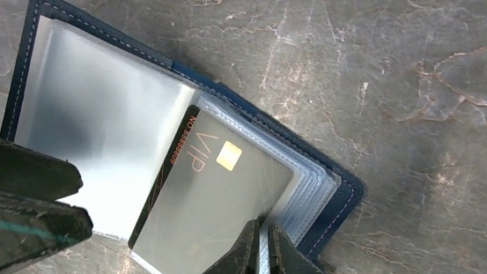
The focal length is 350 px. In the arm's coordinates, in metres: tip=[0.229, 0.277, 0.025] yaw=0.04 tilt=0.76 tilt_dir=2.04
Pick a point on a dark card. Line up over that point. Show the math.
Dark card: pixel (212, 209)
Spot straight below the gripper: (274, 219)
Offset right in the image ~ -0.027 m
Offset up in the image ~ 0.005 m
Image right, in the arm's axes = (cos(yaw), sin(yaw)) = (cos(0.04), sin(0.04)) = (0.999, 0.040)
Image up, in the arm's axes = (-sin(yaw), cos(yaw)) = (-0.040, 0.999)
Move = offset right * image right + offset up * image up = -0.027 * (0.999, 0.040) + 0.005 * (-0.040, 0.999) = (-0.027, 0.004) m
Target = tip + move = (0.229, 0.277) + (-0.027, 0.004) = (0.202, 0.281) m
Length of the move = sqrt((-0.027)**2 + 0.004**2) = 0.027 m
Lined up to begin with (within 0.02 m)? 0.027 >= 0.02, so no
